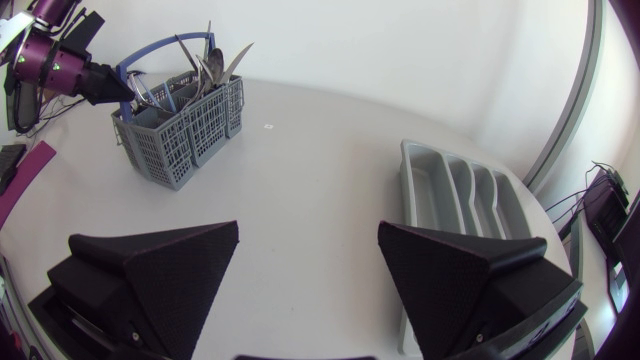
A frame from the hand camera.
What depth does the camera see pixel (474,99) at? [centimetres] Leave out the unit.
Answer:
57.7
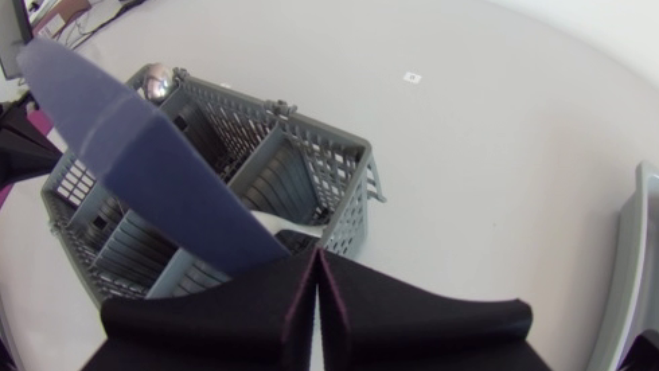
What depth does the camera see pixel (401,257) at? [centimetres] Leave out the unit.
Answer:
23.2
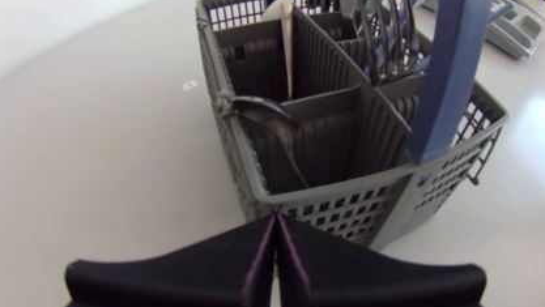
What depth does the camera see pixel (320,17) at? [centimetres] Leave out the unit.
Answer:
23.1
